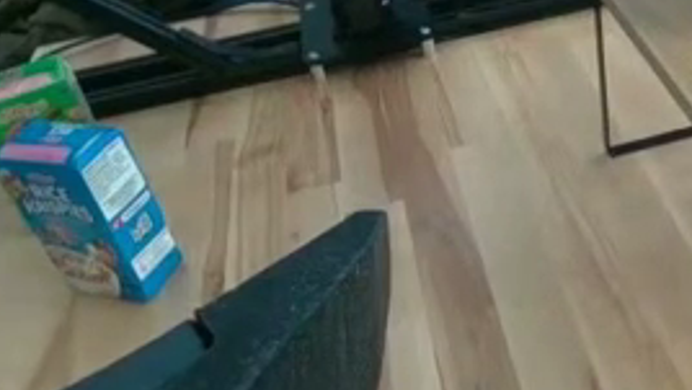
Input: Camera-to-pixel (169, 231) range, in cm?
Output: 62.8cm.
Input: Let me know the depth of pixel (148, 29). Measure in cm.
Output: 79.3cm.
Input: Okay, pixel (127, 246) versus pixel (517, 73): which one's closer to the camera?
Output: Pixel (127, 246).
Input: Quick sanity check: pixel (246, 86) more than 100cm out from the camera? (Y/N)
Output: N.
